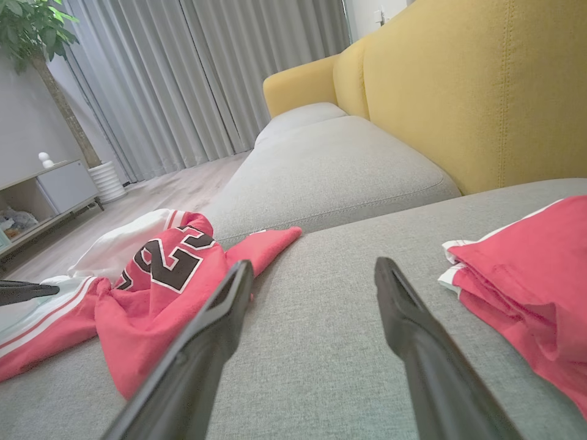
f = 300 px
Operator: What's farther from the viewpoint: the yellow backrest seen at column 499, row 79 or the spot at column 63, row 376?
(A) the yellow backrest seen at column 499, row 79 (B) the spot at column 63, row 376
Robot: A
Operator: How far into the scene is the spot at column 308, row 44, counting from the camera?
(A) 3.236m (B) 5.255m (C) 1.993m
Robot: A
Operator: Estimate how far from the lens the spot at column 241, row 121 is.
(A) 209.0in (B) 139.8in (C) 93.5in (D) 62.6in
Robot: B
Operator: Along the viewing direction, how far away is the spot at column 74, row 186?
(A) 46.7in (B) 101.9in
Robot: B
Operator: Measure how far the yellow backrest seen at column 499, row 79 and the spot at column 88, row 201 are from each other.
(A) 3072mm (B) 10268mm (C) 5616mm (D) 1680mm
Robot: A
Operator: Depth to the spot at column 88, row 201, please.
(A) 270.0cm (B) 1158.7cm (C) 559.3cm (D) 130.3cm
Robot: A
